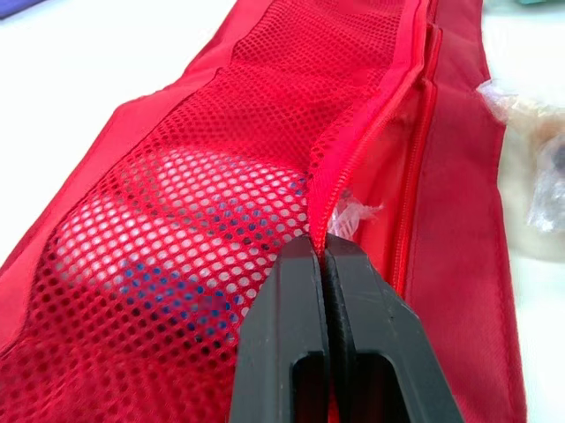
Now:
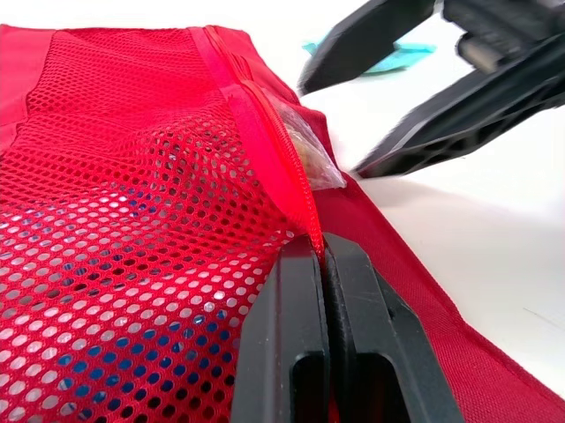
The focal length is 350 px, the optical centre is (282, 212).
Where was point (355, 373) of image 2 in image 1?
on the gripper
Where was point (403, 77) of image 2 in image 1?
out of view
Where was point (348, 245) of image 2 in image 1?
on the gripper
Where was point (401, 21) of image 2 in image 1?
out of view
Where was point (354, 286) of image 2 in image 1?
on the gripper
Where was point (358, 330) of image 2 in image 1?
on the gripper
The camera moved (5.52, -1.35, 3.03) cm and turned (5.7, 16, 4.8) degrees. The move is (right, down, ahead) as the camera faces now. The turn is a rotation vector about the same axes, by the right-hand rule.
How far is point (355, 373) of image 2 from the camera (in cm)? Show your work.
In image 1: it moves with the camera, so can't triangulate
Depth by eye ≈ 5.8 cm
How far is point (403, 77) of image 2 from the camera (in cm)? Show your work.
In image 1: out of view, so can't triangulate
Depth by eye ≈ 26.1 cm
